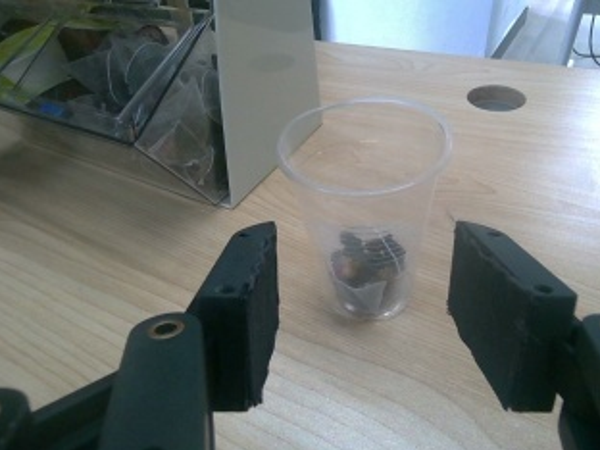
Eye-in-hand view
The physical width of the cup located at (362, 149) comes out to 5 cm.
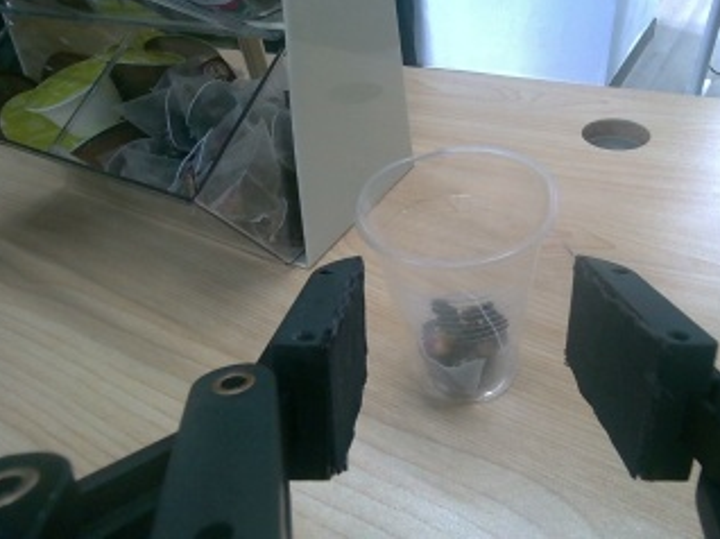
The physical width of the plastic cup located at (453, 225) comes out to 5 cm.
